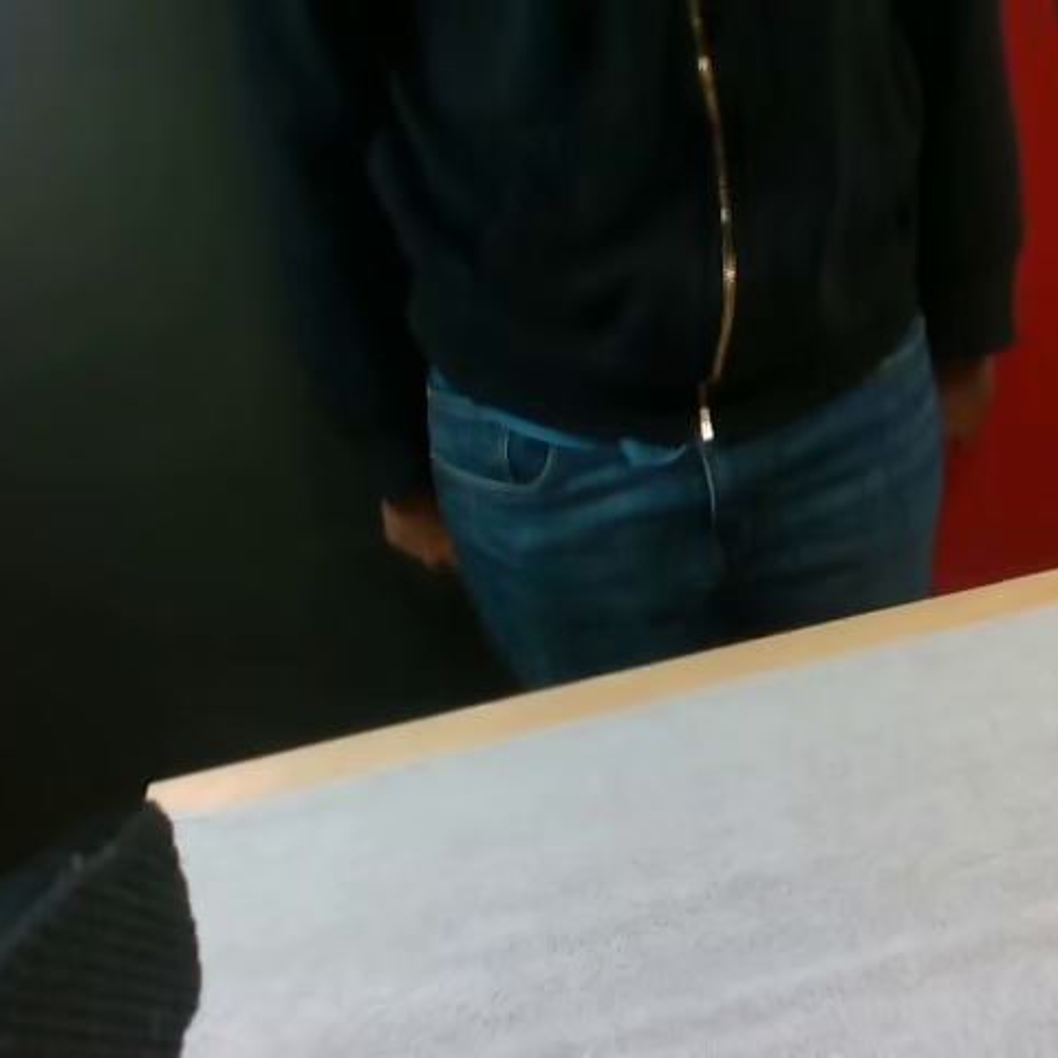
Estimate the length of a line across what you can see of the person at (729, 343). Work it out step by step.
Real size: about 50.3 cm
Edge pixels: (303, 343), (1008, 343)
Size in the image = 1008 - 303 = 705 px
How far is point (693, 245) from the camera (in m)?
0.781
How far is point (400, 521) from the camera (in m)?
1.042
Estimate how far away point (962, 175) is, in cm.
90.6
